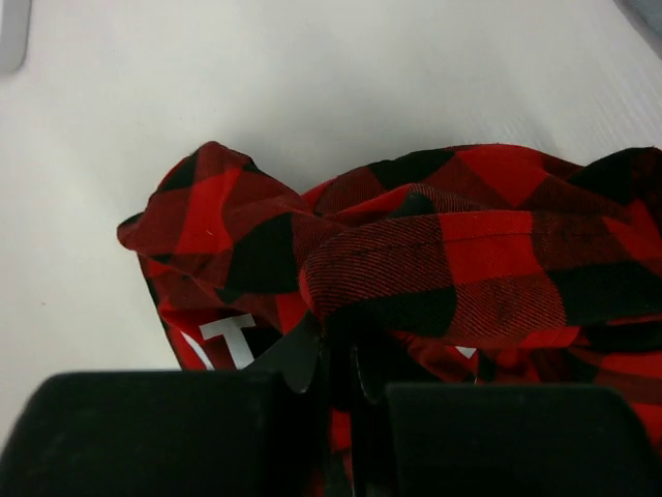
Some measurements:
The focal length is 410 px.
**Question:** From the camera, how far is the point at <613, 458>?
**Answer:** About 1.2 inches.

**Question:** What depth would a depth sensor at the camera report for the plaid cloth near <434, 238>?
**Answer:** It's 4.5 inches away.

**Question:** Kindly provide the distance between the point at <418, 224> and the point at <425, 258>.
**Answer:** Close to 0.4 inches.

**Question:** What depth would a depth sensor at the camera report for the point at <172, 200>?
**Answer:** 7.1 inches, roughly.

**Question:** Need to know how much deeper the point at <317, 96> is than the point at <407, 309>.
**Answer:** That's about 6.6 inches.

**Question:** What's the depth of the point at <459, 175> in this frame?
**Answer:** Depth: 7.3 inches.

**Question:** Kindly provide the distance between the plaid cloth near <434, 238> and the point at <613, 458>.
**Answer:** Around 3.4 inches, point to point.

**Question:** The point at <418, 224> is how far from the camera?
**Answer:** About 4.5 inches.

